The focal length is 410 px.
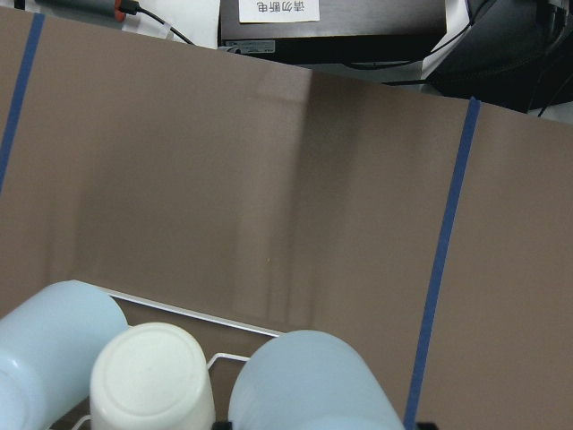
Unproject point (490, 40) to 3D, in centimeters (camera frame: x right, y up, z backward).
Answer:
(21.7, 18.5, -44.2)

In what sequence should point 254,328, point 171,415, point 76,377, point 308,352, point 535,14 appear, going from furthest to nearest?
point 535,14 > point 254,328 > point 76,377 > point 171,415 > point 308,352

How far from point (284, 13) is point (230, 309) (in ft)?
0.958

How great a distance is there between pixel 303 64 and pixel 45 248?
320mm

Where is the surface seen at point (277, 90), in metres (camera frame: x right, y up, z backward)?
(-0.009, 0.112, -0.374)

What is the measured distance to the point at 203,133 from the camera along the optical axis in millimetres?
371

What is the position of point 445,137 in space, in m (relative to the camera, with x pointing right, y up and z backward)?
(0.144, 0.069, -0.377)

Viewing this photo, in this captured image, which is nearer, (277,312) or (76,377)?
(76,377)

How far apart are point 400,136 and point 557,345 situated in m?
0.235

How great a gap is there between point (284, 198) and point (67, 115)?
207 mm

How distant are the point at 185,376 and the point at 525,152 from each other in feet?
1.135

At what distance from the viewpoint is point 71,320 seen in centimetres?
24.1

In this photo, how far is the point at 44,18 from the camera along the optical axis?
371 mm

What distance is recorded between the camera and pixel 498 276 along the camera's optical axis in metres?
0.373

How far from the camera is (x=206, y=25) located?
1.567 ft

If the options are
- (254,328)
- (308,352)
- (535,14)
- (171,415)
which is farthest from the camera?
(535,14)

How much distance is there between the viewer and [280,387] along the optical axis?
0.146m

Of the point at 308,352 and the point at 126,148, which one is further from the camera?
the point at 126,148

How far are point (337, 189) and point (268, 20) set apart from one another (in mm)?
187

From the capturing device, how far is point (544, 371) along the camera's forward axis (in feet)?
1.213

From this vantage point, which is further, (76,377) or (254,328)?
(254,328)

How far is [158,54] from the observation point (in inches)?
14.67

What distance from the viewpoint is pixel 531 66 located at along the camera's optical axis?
0.443 m
